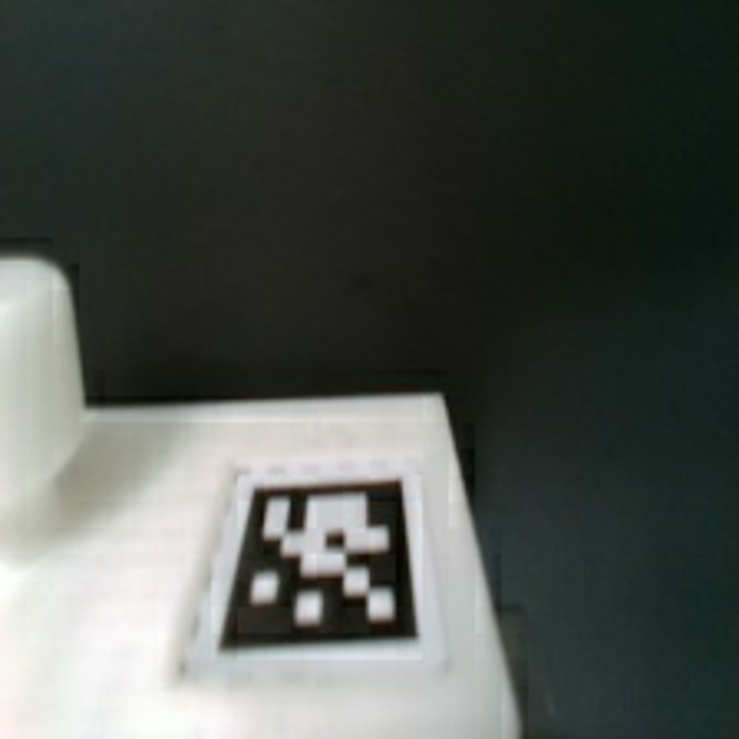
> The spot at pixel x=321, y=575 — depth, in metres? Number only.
0.062
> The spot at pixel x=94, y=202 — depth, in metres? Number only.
0.087
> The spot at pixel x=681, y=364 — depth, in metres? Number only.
0.099
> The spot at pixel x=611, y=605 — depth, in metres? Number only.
0.106
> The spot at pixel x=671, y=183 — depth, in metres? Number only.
0.093
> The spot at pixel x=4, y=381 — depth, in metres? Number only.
0.062
